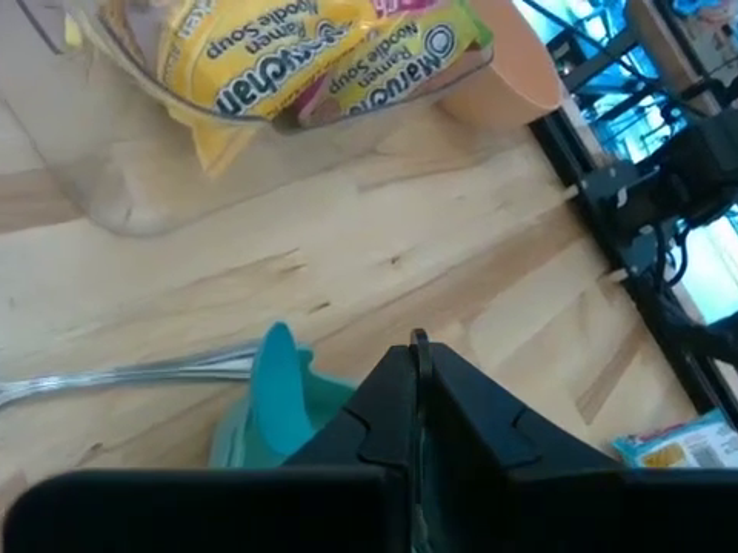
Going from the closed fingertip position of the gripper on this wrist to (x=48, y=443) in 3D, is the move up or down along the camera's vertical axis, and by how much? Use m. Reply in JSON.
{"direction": "down", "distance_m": 0.041}

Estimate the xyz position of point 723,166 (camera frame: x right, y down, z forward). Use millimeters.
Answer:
(330, -102, 454)

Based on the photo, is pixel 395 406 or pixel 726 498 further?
pixel 395 406

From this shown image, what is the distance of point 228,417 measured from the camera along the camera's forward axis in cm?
22.7

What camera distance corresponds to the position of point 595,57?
5.602 feet

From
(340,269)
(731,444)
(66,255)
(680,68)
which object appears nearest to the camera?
(66,255)

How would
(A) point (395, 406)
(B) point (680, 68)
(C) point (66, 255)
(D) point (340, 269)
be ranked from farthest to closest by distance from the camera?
(B) point (680, 68)
(D) point (340, 269)
(C) point (66, 255)
(A) point (395, 406)

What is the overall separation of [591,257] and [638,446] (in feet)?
0.702

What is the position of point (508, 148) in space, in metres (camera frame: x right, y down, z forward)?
(0.147, -0.135, 0.522)

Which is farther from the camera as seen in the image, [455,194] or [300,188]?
[455,194]

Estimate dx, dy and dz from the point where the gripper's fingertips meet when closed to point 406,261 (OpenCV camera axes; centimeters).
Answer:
(1.5, -3.0, 23.8)

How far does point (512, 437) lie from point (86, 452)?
0.183 metres

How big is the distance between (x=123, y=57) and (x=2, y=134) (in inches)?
2.69

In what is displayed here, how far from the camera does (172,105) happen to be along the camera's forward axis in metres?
0.246

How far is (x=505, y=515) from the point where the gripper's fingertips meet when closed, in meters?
0.053

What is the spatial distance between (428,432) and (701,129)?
0.514 meters

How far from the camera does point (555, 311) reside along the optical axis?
17.54 inches

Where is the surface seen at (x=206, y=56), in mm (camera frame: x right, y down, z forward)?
(-76, -104, 235)

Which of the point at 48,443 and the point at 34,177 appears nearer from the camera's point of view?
the point at 48,443

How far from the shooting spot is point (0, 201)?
0.207m

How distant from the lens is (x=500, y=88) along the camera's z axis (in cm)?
40.2

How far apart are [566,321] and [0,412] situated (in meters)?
0.413

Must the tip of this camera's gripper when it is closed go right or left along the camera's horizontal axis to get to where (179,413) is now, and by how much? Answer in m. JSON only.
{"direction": "left", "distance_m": 0.094}

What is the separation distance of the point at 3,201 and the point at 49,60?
0.085 metres

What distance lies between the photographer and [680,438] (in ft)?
1.346

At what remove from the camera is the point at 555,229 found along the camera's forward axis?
51.2 centimetres

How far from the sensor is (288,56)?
24.1 cm
